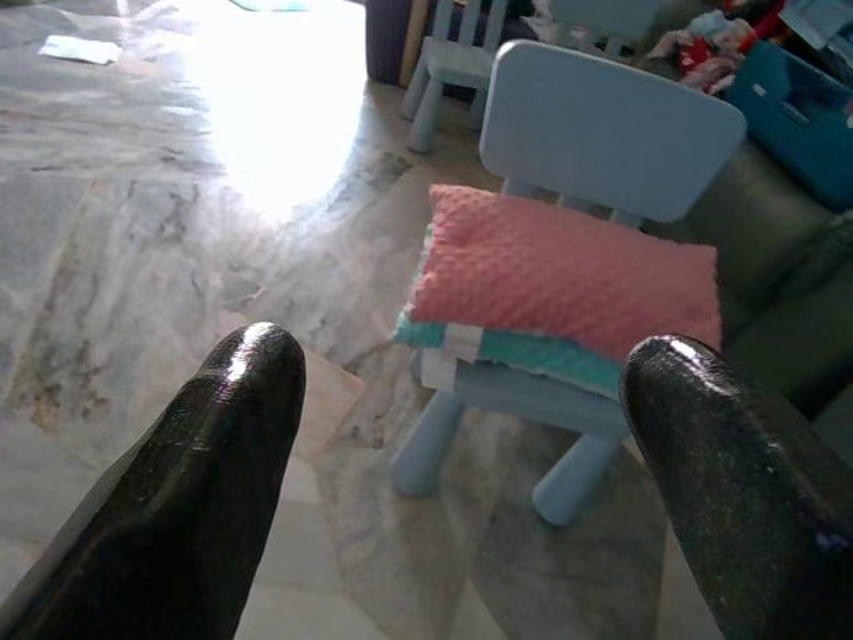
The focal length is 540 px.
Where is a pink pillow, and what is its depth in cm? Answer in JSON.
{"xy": [513, 263], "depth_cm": 70.6}
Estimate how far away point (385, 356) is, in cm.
115.2
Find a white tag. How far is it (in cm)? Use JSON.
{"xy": [463, 339], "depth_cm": 70.9}
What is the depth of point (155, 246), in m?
1.219
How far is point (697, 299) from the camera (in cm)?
74.1
